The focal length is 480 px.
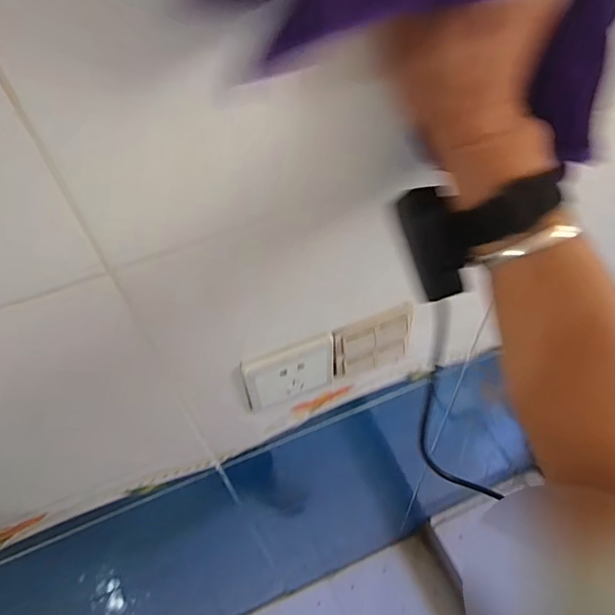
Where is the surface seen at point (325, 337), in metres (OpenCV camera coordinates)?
(0.016, 0.026, 0.426)

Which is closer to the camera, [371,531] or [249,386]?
[249,386]

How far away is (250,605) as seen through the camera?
129.6cm

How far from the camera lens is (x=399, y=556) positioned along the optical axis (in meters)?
1.360

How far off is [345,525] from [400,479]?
8.08 inches

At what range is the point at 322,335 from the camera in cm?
42.4

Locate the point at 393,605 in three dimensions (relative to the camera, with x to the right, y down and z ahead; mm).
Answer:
(231, 800, 1282)

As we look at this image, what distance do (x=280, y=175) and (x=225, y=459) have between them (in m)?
0.351

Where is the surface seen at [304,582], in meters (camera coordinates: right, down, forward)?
(-0.009, 0.761, 1.325)

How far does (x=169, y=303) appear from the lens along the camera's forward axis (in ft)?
1.127

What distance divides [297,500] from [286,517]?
5.7 cm

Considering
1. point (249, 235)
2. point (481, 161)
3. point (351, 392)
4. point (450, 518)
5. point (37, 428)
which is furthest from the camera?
point (450, 518)

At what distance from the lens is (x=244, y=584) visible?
1322 mm

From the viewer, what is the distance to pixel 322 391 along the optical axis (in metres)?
0.491

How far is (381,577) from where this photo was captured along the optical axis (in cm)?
132.3

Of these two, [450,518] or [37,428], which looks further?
[450,518]

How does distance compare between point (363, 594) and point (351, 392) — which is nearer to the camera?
point (351, 392)

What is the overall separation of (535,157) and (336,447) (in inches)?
48.50

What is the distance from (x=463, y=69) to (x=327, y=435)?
126.3 cm

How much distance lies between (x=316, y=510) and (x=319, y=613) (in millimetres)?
252

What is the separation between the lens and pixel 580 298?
25.4 cm

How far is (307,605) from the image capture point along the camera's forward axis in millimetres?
1285

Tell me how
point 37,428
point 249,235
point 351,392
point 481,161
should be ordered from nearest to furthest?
point 481,161, point 249,235, point 37,428, point 351,392
